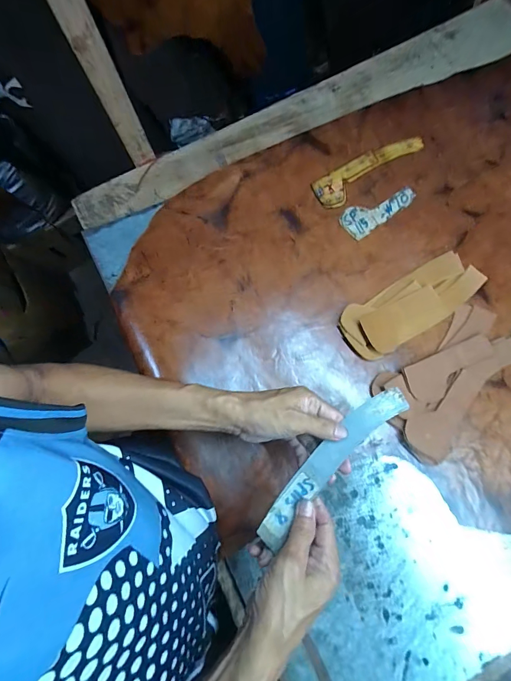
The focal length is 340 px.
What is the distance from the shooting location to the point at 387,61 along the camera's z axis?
0.611 metres

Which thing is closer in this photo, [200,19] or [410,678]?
[410,678]

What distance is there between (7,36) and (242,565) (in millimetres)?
1523

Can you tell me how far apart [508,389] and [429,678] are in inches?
14.55

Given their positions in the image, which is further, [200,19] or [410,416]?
[200,19]

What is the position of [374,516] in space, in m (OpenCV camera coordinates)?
(0.156, 0.231, 0.442)

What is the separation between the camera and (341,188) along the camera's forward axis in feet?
1.808

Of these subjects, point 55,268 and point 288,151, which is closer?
point 288,151

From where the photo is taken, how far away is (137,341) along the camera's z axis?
49.1cm

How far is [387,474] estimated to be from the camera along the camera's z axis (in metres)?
0.454

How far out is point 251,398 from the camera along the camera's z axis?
35.8cm

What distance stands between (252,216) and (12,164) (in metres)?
0.971

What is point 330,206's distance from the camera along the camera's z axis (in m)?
0.547

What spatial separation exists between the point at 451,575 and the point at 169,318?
504 mm

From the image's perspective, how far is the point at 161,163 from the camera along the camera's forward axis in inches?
22.56

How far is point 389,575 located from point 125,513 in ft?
1.174

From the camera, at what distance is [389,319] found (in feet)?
1.612

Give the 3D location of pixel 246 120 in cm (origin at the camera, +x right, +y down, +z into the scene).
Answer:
(-1.6, -38.6, 58.9)

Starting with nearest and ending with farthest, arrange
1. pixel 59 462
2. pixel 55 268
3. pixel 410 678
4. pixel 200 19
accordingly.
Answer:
pixel 59 462, pixel 410 678, pixel 200 19, pixel 55 268

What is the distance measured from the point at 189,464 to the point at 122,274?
303 mm

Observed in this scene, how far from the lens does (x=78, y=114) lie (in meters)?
1.060

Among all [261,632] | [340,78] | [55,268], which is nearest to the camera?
[261,632]

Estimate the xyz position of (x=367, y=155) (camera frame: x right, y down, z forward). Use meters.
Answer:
(0.186, -0.308, 0.559)
